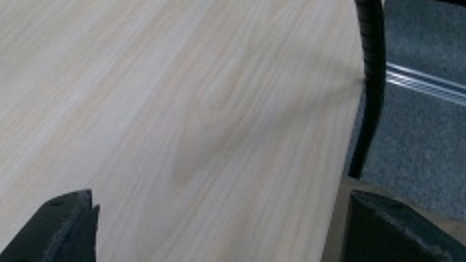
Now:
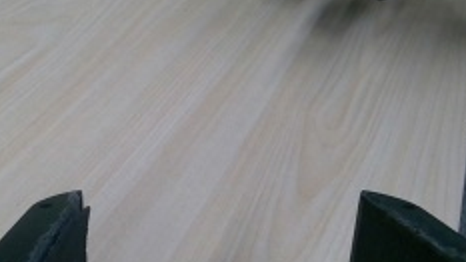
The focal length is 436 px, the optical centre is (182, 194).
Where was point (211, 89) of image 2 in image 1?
[96, 83]
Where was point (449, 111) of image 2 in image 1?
[340, 77]
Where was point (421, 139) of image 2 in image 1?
[308, 108]
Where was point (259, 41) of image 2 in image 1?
[150, 29]
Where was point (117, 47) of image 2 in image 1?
[4, 52]
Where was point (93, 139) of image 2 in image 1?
out of view
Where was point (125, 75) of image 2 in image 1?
[10, 79]
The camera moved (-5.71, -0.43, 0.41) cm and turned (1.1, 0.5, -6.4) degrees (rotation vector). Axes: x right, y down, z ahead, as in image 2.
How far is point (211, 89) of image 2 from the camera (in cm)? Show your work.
Same point in image 1: (96, 83)
Lens distortion: small
With the camera's turn undone = (96, 83) rotated by (-1.1, -0.5, 6.4) degrees = (105, 83)
Parallax in x = 105 - 211 = -106 px
Pixels from centre = 105 - 182 = -77 px
Depth = (focal length * move right - pixels from centre * move ahead) / parallax = (436 * (-5.71) - (-77) * 0.41) / (-106) = (-2489.56 - (-31.57)) / (-106) = -2457.99 / (-106) = 23.2 cm
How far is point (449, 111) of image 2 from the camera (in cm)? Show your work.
Same point in image 1: (340, 77)
Lens distortion: small
With the camera's turn undone = (340, 77) rotated by (-1.1, -0.5, 6.4) degrees = (346, 104)
Parallax in x = 346 - 449 = -103 px
Pixels from centre = 346 - 182 = 164 px
Depth = (focal length * move right - pixels from centre * move ahead) / parallax = (436 * (-5.71) - 164 * 0.41) / (-103) = (-2489.56 - 67.24) / (-103) = -2556.8 / (-103) = 24.8 cm
